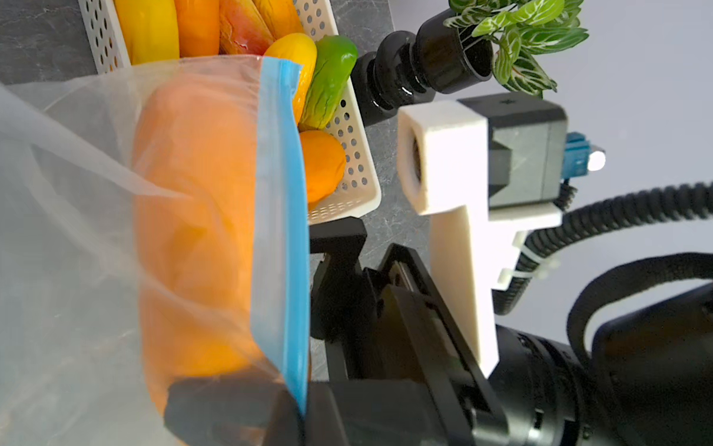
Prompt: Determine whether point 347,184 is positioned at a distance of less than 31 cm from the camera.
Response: no

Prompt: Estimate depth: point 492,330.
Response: 15.2 cm

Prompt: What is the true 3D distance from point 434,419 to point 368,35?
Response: 62.0 cm

